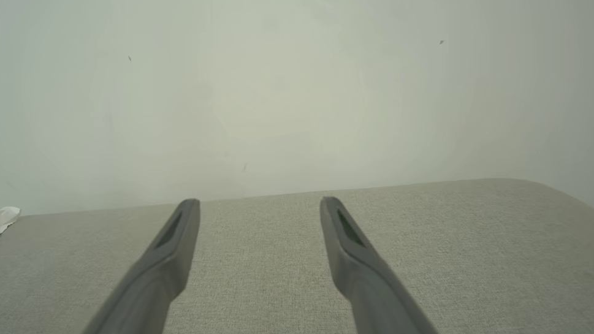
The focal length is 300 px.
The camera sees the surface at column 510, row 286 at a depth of 26.8 centimetres.
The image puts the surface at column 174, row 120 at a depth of 59.3 centimetres.
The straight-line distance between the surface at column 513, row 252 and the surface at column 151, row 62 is 62.0 centimetres.
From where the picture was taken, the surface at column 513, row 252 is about 30.9 centimetres away.
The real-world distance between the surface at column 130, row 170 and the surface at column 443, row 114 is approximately 64.8 centimetres.
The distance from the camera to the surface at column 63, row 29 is 53.5 centimetres.
